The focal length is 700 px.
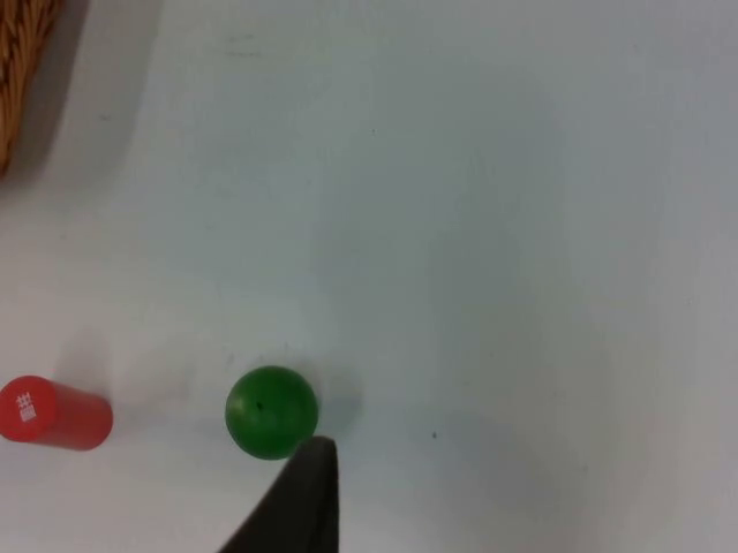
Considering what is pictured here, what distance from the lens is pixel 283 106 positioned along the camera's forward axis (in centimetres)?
41.5

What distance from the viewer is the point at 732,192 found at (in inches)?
15.14

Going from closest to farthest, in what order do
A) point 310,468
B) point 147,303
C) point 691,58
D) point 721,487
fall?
point 310,468
point 721,487
point 147,303
point 691,58

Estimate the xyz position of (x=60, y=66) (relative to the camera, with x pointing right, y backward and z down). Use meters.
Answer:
(-0.187, -0.431, -0.140)

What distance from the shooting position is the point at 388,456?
1.141 feet

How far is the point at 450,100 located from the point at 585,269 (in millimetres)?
126

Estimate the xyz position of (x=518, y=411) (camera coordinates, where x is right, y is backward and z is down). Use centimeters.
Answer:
(7.5, -35.2, 5.8)

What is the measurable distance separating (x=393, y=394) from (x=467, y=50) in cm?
21.3

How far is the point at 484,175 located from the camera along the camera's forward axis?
1.295ft

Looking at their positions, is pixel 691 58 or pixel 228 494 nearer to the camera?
pixel 228 494

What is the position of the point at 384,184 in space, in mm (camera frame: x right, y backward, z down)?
(9, -396, -63)

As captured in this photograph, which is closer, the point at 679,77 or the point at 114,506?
the point at 114,506

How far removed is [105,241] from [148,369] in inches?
3.12

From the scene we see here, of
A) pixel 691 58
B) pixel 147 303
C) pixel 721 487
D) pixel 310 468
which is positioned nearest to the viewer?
pixel 310 468

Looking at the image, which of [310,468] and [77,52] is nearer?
[310,468]

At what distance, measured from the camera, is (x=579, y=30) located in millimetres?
423

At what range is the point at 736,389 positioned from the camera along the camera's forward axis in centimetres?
35.1

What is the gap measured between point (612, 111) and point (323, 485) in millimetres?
367

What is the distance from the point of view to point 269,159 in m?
0.404

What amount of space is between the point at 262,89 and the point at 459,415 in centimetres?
22.3

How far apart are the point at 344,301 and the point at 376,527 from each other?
11.5cm

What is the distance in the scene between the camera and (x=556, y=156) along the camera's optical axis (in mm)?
397

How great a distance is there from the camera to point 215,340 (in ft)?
1.218
